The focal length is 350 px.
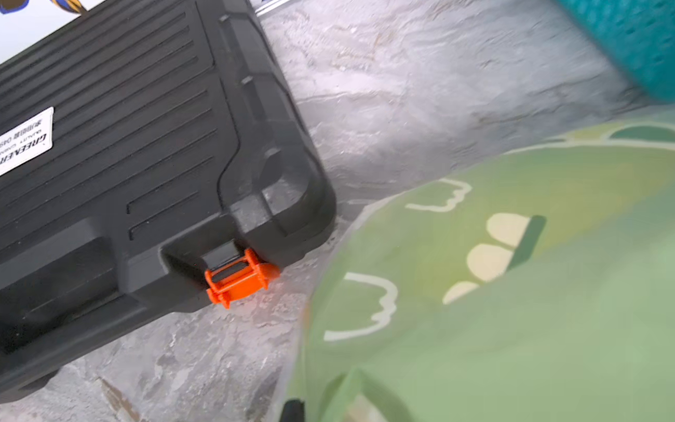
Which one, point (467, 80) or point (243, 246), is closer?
point (243, 246)

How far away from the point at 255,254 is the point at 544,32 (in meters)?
0.261

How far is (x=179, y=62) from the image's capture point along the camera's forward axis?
0.778 ft

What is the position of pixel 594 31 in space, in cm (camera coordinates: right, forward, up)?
(17.1, 25.3, 11.1)

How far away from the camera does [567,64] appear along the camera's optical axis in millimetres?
263

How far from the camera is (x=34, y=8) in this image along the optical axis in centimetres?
32.5

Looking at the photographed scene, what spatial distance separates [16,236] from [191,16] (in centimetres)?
18.4

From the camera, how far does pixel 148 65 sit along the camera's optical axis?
0.803ft

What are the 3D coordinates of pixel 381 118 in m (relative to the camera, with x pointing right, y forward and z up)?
(0.033, 0.277, 0.067)

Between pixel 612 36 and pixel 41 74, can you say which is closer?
pixel 612 36

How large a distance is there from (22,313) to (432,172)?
295 millimetres

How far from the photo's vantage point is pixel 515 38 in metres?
0.281

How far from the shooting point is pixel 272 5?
1.212 ft

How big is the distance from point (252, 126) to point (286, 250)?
7.0cm

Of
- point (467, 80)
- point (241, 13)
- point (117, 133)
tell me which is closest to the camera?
point (117, 133)

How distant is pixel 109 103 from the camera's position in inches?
9.39

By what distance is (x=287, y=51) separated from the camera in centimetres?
32.8

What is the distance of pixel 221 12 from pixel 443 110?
173 millimetres

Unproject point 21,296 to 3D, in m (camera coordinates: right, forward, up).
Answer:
(-0.204, 0.207, -0.052)

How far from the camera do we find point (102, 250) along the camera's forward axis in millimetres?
208

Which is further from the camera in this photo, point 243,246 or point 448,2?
point 448,2

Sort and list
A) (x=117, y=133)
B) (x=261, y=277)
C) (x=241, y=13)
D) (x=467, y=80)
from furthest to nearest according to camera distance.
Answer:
1. (x=467, y=80)
2. (x=241, y=13)
3. (x=117, y=133)
4. (x=261, y=277)

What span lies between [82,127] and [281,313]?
0.188m
